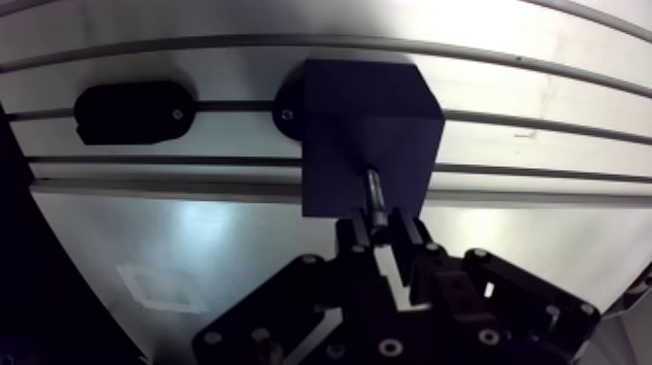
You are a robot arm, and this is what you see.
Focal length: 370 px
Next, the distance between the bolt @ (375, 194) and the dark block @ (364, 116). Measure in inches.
~1.5 in

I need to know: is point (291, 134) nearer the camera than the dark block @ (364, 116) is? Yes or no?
No

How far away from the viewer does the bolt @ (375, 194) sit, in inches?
~7.3 in

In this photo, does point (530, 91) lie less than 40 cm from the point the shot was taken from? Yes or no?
Yes

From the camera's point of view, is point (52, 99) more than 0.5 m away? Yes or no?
No

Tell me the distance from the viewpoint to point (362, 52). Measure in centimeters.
~23.0 cm

